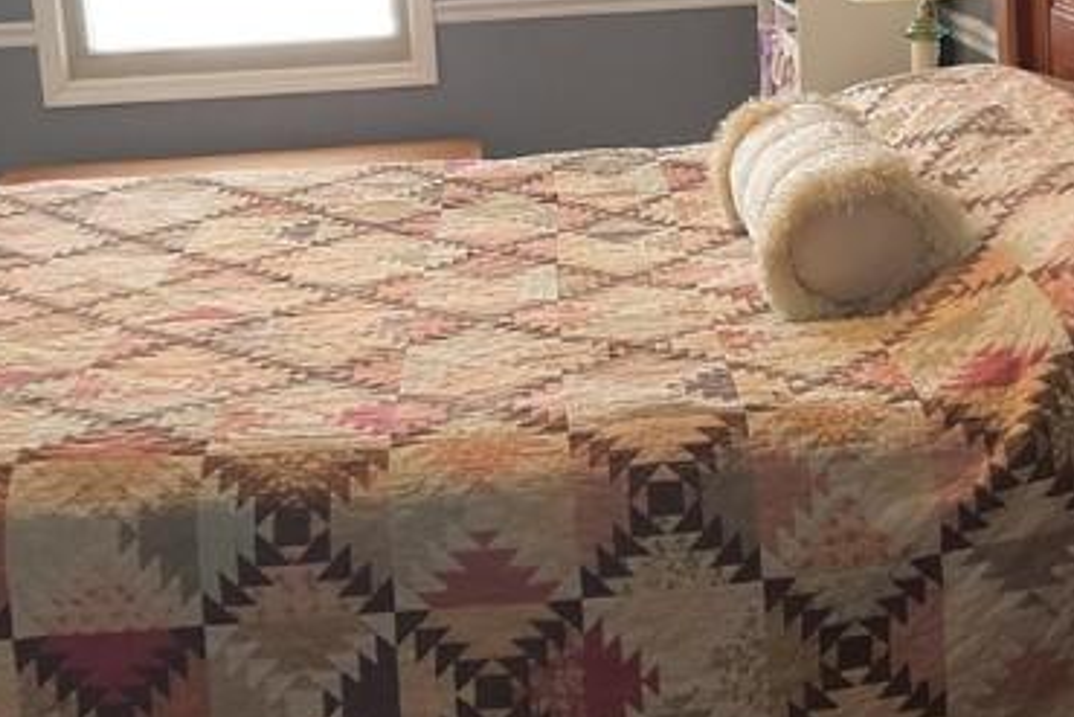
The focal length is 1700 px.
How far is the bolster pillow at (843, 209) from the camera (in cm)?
217.8
